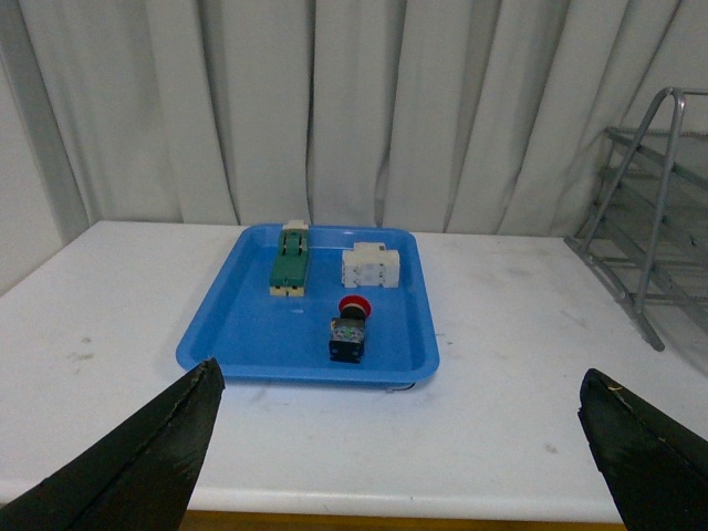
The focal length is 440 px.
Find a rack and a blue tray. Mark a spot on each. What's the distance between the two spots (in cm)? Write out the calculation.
Rack: at (667, 181), depth ≈ 48.4 cm
Blue tray: at (261, 336), depth ≈ 50.3 cm
Difference in the image plane ≈ 48.4 cm
Depth difference = 50.3 - 48.4 = 1.9 cm
Straight-line distance = √(difference in the image plane² + depth difference²) = √(48.4² + 1.9²) = 48.4 cm
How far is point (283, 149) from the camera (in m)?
0.651
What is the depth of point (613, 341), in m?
0.516
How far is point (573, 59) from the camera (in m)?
0.567
